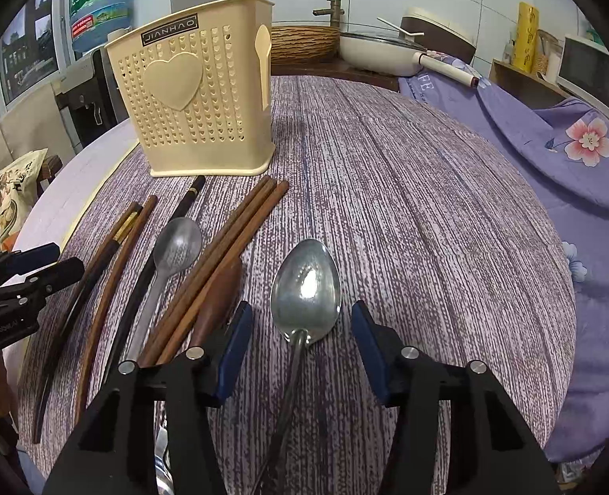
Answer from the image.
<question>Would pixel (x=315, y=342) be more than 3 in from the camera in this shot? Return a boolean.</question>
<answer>true</answer>
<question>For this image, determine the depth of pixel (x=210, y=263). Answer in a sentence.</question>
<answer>The z-distance from the camera to pixel (x=210, y=263) is 14.2 cm.</answer>
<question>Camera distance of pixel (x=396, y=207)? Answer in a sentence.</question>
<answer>Pixel (x=396, y=207) has a depth from the camera of 18.2 cm.</answer>
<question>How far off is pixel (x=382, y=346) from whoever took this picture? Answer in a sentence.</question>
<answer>In this image, the depth of pixel (x=382, y=346) is roughly 7.8 cm.</answer>
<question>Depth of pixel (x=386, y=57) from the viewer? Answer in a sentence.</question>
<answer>Pixel (x=386, y=57) is at a depth of 49.4 cm.</answer>
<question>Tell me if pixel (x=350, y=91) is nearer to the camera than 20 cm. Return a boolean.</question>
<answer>false</answer>
